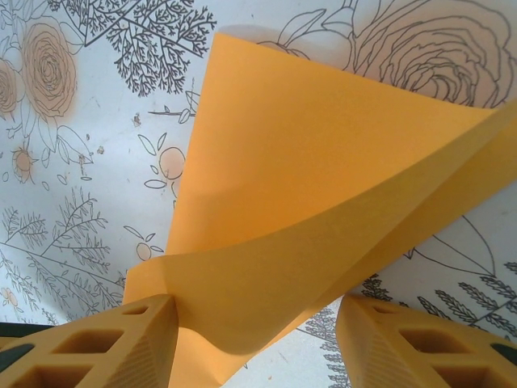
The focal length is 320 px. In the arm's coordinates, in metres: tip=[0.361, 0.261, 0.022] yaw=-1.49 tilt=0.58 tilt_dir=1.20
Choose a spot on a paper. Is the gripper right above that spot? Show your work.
Paper: pixel (261, 271)
Going straight down, the gripper lands at: (261, 309)
Offset right in the image ≈ 0.000 m
Offset up in the image ≈ 0.013 m
Image right, in the arm's axes = (cos(yaw), sin(yaw)) = (cos(-1.49), sin(-1.49)) = (0.081, -0.997)
Image up, in the arm's axes = (-sin(yaw), cos(yaw)) = (0.997, 0.081)
Move = offset right * image right + offset up * image up = 0.000 * (0.081, -0.997) + 0.013 * (0.997, 0.081) = (0.013, 0.001) m
Goal = tip + move = (0.361, 0.261) + (0.013, 0.001) = (0.374, 0.262) m
Distance to move = sqrt(0.013^2 + 0.001^2) = 0.013 m
Lined up (within 0.02 m)? 0.013 < 0.02, so yes
